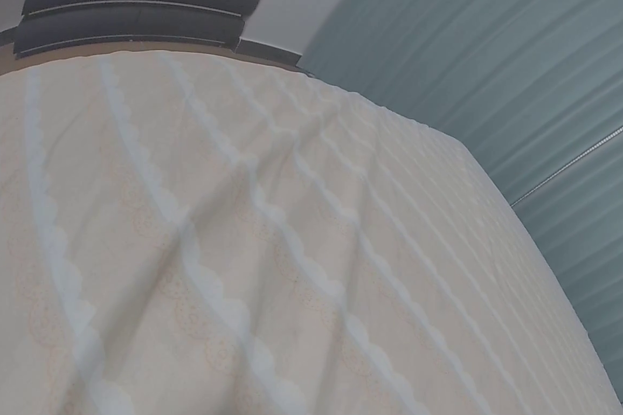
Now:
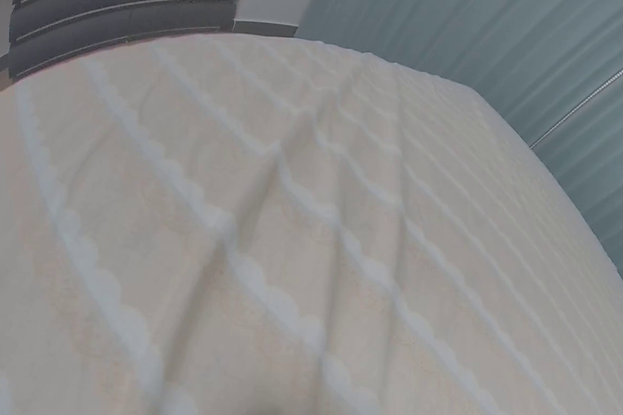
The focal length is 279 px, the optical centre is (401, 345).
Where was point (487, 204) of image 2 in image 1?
[458, 279]
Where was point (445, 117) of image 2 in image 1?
[427, 170]
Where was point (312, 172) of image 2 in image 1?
[233, 246]
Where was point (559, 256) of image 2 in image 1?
[532, 333]
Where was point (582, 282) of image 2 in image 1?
[555, 360]
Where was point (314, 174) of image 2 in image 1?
[234, 249]
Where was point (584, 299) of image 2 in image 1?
[555, 381]
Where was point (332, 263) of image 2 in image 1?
[229, 390]
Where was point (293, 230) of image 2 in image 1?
[185, 339]
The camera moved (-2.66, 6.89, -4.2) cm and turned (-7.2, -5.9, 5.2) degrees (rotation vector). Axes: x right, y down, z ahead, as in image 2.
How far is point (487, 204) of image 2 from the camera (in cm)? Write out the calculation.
In image 1: (458, 279)
Lens distortion: too large to triangulate
Depth by eye: about 36.8 cm
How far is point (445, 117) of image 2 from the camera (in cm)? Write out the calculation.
In image 1: (427, 170)
Lens distortion: too large to triangulate
Depth by eye: about 45.1 cm
